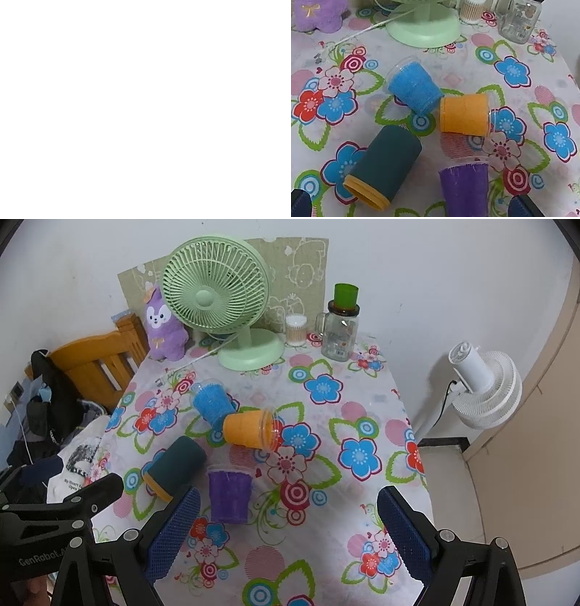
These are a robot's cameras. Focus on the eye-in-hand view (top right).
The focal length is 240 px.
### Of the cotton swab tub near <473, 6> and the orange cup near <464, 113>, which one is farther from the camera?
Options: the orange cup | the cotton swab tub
the cotton swab tub

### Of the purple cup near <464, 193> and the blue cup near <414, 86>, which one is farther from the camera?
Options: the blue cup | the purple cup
the blue cup

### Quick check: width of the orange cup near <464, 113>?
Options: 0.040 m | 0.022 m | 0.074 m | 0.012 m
0.074 m

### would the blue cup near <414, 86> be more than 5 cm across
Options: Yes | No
Yes

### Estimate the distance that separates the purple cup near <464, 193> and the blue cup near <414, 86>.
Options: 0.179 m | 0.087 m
0.179 m

